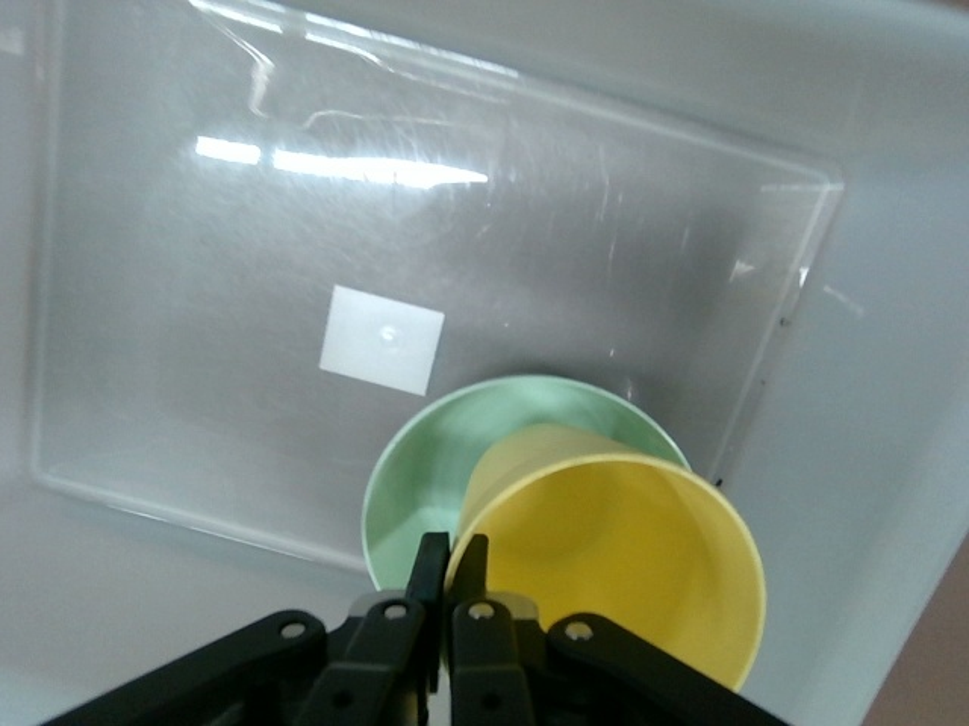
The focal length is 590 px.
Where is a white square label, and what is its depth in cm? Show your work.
Position in the image: (382, 341)
Edges: (326, 327), (435, 355)
Size in pixels = √((435 − 326)² + (355 − 327)²) = 113 px
Physical size ≈ 4.6 cm
Distance = focal length × physical size / size in pixels = 590 × 4.6 / 113 = 24.0 cm
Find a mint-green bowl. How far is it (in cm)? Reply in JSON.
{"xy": [454, 456], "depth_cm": 22.5}
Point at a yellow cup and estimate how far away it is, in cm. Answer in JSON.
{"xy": [629, 567], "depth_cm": 20.1}
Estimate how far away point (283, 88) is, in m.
0.217
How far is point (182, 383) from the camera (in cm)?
24.9
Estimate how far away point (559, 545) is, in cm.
22.2
